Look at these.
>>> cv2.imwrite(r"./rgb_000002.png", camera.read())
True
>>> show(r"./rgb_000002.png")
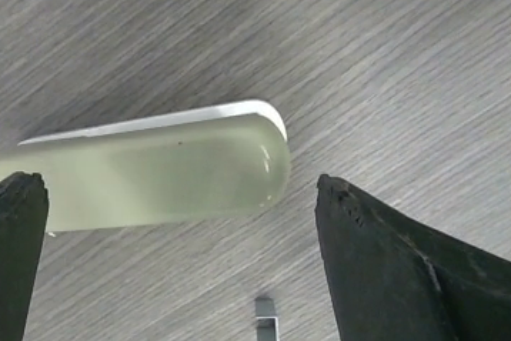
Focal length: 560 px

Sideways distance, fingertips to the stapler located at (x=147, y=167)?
Left by 1 centimeter
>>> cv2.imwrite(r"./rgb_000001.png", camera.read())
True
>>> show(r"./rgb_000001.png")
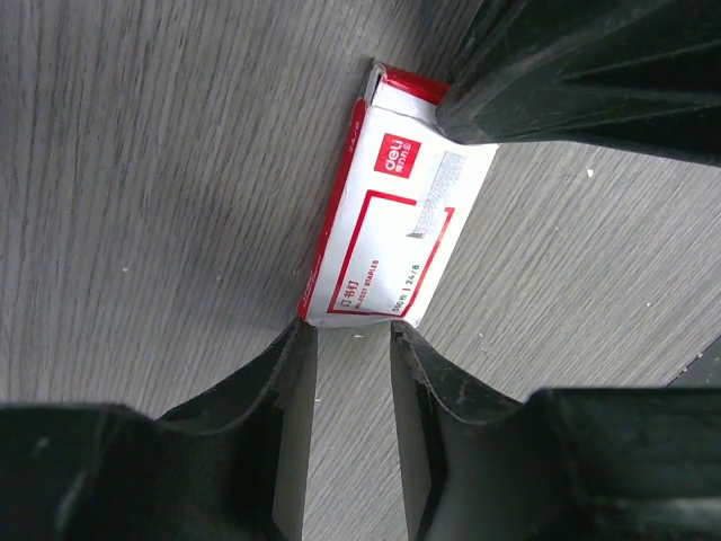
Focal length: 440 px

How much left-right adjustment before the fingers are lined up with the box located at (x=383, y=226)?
Right by 1 centimeter
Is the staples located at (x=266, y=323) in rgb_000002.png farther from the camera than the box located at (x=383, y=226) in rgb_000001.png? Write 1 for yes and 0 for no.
1
